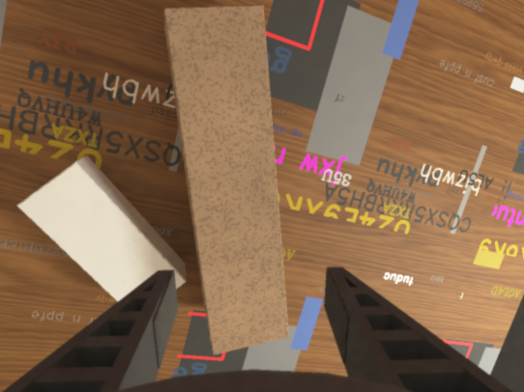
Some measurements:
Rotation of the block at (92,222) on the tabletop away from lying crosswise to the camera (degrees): 55
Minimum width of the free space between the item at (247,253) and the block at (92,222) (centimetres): 1
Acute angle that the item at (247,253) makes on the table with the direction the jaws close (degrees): 85
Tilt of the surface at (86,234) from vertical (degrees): 90
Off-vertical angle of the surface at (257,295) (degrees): 90
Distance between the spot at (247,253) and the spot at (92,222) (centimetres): 12
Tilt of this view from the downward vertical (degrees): 20
